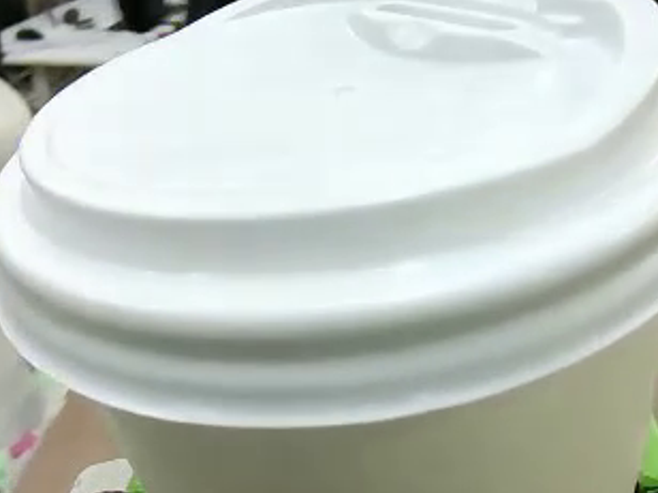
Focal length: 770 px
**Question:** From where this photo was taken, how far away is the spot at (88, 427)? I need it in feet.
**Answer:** 2.3

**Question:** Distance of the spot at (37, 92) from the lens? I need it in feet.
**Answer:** 7.1

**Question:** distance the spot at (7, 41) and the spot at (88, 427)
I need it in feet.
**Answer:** 6.6

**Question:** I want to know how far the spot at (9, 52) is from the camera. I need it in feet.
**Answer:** 7.2

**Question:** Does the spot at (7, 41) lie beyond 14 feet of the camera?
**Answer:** no

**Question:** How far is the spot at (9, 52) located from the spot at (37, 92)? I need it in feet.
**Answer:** 0.6

